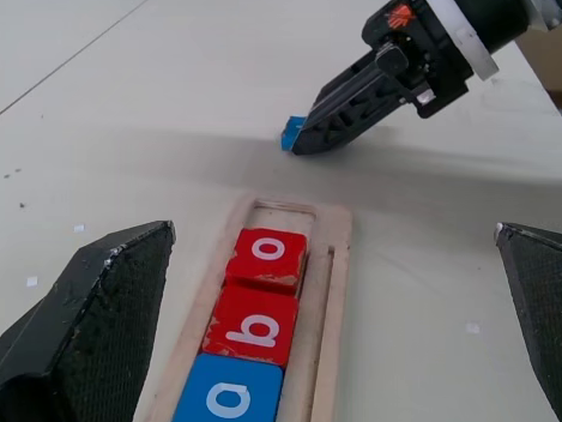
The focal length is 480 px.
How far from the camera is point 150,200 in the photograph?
245mm

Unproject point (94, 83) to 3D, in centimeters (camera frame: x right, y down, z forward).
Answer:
(-13.8, -9.4, 34.6)

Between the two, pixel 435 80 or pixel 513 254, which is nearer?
pixel 513 254

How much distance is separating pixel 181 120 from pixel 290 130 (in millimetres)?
74

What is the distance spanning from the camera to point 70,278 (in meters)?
0.071

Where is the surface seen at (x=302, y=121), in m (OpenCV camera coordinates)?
(0.014, -0.056, 0.294)

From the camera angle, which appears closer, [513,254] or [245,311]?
[513,254]

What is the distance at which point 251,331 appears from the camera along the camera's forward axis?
0.176 m

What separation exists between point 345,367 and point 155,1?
1.540ft

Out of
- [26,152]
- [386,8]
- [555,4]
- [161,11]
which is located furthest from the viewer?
[161,11]

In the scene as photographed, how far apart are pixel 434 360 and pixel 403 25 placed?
157 millimetres

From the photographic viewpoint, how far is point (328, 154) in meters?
0.286

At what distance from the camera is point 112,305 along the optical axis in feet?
0.236

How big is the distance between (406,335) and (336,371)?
3.7cm

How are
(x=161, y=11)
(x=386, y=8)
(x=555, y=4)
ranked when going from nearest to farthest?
1. (x=555, y=4)
2. (x=386, y=8)
3. (x=161, y=11)

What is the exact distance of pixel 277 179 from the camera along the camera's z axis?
26.3cm

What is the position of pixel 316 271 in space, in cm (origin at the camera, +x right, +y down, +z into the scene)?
(1.6, 2.7, 20.7)

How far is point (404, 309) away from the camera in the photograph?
198 mm

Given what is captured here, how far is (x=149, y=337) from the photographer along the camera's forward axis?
8.8 centimetres

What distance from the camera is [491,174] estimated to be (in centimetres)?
27.8

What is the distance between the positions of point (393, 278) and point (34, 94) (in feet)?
0.911

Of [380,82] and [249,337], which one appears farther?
[380,82]

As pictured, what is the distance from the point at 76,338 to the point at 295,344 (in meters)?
0.124
